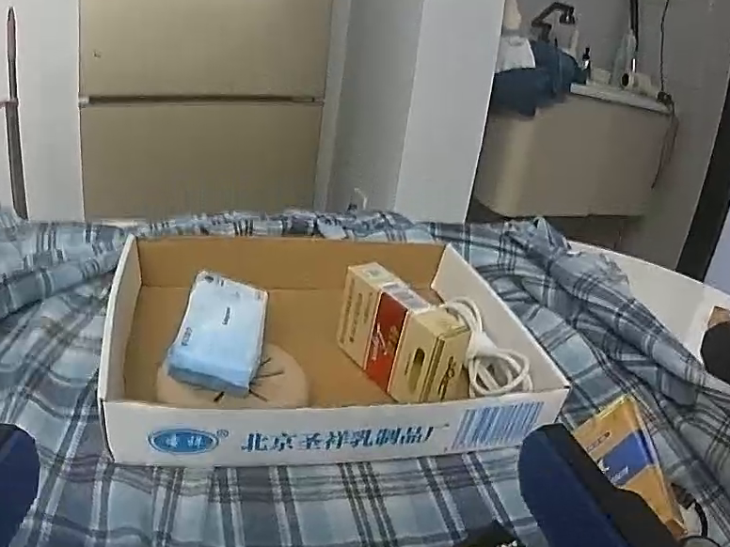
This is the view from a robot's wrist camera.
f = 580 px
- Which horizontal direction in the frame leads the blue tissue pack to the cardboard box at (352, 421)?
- right
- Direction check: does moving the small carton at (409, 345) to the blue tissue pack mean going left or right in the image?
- left
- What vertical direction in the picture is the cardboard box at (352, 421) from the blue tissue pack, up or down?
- down
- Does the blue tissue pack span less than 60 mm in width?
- yes
